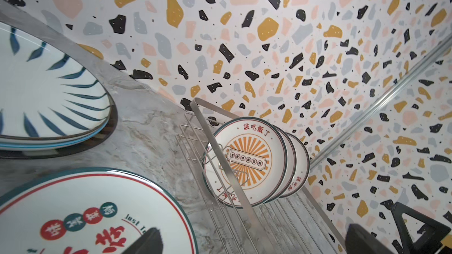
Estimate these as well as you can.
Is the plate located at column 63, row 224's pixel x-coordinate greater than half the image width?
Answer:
no
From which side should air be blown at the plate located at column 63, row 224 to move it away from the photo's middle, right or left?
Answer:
right
